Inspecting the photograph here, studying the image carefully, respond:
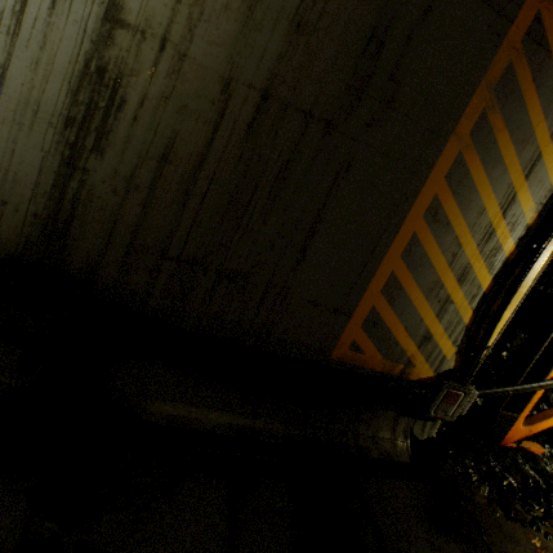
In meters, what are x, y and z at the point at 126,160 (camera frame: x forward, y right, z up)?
(3.55, -1.25, 0.99)

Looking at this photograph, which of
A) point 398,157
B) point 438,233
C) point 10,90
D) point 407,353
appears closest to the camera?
point 10,90

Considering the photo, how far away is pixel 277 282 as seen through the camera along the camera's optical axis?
4332mm

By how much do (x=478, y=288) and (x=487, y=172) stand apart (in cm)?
145

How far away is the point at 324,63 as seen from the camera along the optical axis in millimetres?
3408

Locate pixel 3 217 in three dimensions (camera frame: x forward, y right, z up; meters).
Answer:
(3.61, -2.23, 0.51)

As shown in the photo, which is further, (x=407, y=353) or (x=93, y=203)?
(x=407, y=353)

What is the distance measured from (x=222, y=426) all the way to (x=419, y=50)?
425cm

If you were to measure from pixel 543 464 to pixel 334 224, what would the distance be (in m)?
5.69

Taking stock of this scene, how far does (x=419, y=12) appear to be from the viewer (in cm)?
332

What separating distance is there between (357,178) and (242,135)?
1.19 metres

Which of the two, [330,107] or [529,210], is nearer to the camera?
[330,107]

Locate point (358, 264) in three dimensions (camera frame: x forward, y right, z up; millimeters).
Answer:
(4397, 903, 133)

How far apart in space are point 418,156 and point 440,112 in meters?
0.46

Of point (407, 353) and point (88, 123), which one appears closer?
point (88, 123)

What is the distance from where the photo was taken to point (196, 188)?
3746 millimetres

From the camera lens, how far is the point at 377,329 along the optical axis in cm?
484

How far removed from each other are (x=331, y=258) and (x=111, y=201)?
215 centimetres

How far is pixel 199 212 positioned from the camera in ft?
12.6

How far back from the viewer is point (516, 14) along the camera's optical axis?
3.44 m

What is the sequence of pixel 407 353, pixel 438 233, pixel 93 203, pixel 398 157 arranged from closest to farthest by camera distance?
1. pixel 93 203
2. pixel 398 157
3. pixel 438 233
4. pixel 407 353

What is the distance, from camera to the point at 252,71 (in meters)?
3.36

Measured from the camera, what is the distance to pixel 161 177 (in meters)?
3.65
